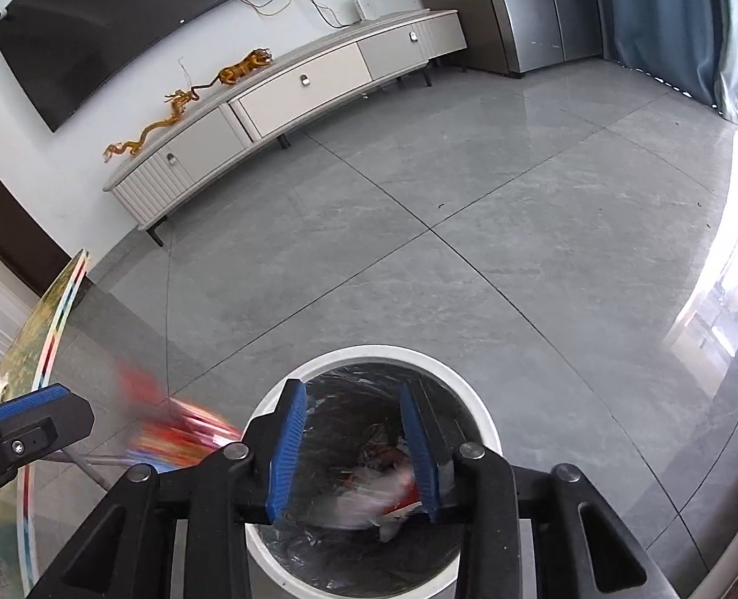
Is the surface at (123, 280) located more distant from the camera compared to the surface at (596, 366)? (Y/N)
Y

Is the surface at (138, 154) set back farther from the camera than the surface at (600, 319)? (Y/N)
Y

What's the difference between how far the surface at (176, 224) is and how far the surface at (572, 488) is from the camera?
Roughly 52.0 inches.

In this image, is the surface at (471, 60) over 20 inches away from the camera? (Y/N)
Y

